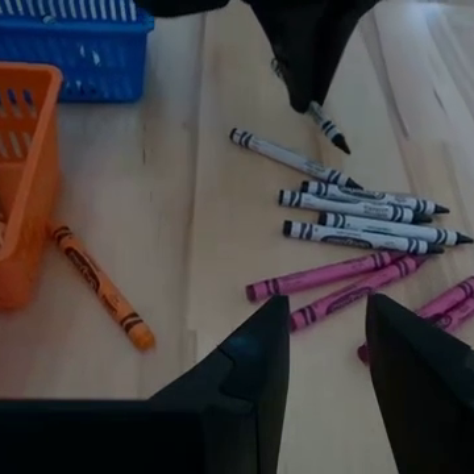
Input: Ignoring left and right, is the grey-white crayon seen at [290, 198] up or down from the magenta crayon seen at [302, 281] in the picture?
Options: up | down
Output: up
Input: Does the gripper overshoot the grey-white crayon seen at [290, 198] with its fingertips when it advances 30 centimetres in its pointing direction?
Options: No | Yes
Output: Yes
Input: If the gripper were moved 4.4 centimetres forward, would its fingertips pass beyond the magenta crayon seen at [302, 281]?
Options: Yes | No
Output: No
